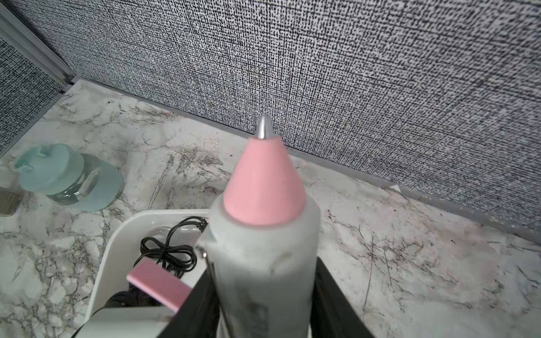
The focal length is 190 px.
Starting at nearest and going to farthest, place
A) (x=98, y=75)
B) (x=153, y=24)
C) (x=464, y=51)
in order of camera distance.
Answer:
(x=464, y=51) < (x=153, y=24) < (x=98, y=75)

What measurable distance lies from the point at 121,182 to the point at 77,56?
12.82 inches

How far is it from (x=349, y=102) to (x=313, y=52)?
8.2 cm

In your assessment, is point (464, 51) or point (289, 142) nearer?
point (464, 51)

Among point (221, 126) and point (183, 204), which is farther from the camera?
point (221, 126)

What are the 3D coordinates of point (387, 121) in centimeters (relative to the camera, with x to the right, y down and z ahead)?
(17.1, -5.5, 26.1)

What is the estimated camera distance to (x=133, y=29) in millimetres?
312

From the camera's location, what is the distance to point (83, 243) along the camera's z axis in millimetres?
312

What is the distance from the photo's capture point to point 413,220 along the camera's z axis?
30.8 centimetres

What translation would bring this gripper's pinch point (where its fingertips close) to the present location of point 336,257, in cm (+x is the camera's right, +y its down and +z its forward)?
(11.2, 8.3, 19.5)

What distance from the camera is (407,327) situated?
10.02 inches

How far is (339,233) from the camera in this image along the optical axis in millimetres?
305

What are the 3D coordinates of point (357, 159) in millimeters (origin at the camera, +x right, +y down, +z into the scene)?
(167, -9, 338)

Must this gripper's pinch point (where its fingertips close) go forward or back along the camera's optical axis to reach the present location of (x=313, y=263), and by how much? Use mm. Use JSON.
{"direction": "back", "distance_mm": 22}

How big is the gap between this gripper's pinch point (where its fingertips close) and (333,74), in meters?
0.230

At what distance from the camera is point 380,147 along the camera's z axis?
0.981 feet

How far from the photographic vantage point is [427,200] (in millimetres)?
326

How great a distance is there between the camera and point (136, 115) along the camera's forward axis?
0.420 m

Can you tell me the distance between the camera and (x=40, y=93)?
455 mm

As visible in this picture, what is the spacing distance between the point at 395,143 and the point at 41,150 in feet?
1.624

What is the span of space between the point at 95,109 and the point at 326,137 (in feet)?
1.653

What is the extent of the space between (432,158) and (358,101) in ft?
0.474

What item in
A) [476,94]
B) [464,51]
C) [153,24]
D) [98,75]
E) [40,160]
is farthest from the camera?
[98,75]

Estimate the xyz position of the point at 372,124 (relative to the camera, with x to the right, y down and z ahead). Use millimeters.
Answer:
(157, -54, 273)

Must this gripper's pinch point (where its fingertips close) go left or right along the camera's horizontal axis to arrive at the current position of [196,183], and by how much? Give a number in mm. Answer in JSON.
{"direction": "left", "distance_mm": 125}

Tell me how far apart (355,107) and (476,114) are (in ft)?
0.406

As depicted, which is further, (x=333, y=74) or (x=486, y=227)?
(x=486, y=227)
